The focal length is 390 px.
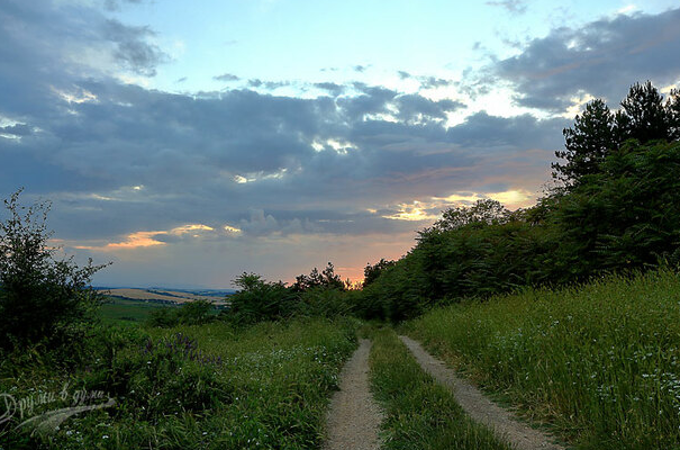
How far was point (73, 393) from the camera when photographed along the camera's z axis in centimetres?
610

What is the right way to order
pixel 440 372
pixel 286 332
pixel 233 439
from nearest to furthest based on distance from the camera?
pixel 233 439, pixel 440 372, pixel 286 332

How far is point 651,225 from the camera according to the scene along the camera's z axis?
12.8 meters

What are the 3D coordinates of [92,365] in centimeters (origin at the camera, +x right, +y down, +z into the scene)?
(-434, 246, 685)

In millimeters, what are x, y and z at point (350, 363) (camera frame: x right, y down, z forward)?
(314, 4340, 12339)

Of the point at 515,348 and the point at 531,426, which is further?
the point at 515,348

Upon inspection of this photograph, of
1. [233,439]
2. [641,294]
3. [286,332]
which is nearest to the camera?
[233,439]

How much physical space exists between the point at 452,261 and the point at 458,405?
1889cm

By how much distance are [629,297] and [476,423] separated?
4.76 metres

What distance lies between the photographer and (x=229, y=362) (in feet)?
29.3

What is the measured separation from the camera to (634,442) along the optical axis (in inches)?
169

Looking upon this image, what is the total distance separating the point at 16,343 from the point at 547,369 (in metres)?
9.51

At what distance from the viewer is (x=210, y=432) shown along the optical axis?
554cm

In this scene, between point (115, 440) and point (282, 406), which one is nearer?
point (115, 440)

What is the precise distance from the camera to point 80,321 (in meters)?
8.22

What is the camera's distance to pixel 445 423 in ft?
18.1

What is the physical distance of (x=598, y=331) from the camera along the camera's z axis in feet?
22.3

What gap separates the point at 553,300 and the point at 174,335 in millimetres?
9410

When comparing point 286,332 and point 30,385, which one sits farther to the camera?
point 286,332

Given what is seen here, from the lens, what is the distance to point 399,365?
9.54m

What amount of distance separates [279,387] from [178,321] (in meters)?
18.2

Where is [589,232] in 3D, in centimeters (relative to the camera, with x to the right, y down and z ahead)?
(946, 28, 1503)

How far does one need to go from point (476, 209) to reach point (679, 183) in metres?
38.5
